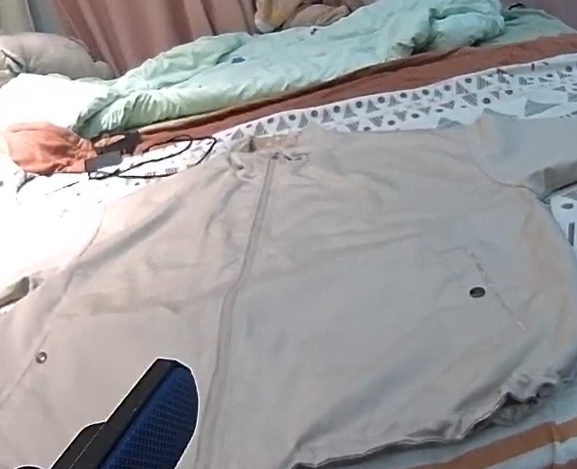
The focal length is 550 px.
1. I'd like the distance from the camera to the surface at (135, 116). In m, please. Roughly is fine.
The surface at (135, 116) sits about 1.47m away.
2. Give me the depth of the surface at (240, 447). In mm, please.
The depth is 404mm.
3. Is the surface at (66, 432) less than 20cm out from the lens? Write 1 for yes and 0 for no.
0
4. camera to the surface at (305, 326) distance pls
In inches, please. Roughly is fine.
The depth is 20in.
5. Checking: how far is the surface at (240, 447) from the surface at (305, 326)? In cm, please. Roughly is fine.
Around 15cm.
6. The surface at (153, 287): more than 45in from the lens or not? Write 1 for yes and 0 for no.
0
